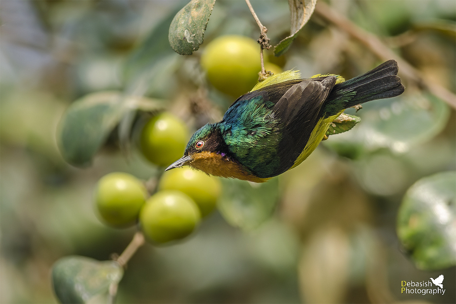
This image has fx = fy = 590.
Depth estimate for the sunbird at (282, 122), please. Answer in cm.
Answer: 23.0cm.
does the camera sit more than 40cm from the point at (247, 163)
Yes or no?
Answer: no
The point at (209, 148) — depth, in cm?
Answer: Around 24.5cm.
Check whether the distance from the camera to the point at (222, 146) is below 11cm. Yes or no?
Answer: no
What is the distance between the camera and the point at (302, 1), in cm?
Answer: Approximately 22.7cm.
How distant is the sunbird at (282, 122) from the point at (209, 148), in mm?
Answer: About 34mm, straight-line.
